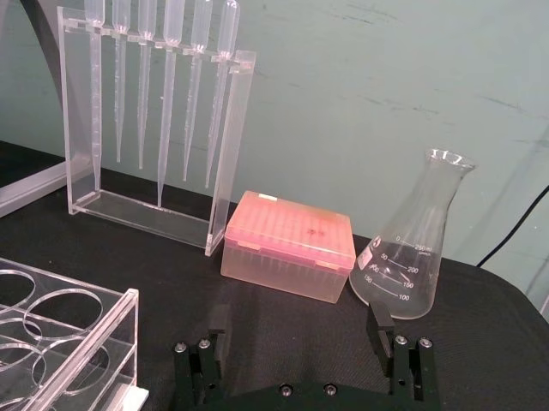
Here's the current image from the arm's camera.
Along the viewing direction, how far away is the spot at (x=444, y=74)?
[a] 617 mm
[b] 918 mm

a

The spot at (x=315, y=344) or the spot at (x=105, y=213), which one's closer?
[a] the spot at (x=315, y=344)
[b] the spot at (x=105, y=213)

a

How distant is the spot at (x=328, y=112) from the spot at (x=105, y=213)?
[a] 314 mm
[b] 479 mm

b

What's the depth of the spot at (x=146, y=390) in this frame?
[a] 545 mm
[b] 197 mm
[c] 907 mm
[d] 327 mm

b

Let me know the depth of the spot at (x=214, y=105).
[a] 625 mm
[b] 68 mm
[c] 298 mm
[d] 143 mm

c

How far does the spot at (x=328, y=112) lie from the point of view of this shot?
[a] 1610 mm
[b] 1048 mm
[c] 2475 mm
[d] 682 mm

d

